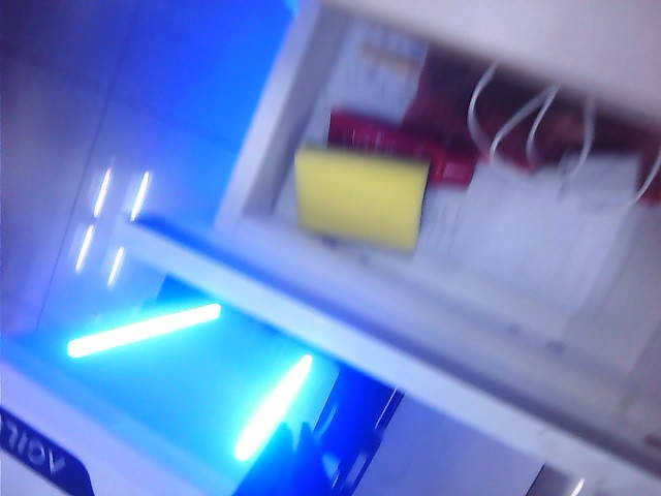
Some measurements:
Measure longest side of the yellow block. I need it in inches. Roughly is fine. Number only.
4
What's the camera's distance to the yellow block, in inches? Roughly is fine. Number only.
14
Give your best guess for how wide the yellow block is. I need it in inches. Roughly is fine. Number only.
3
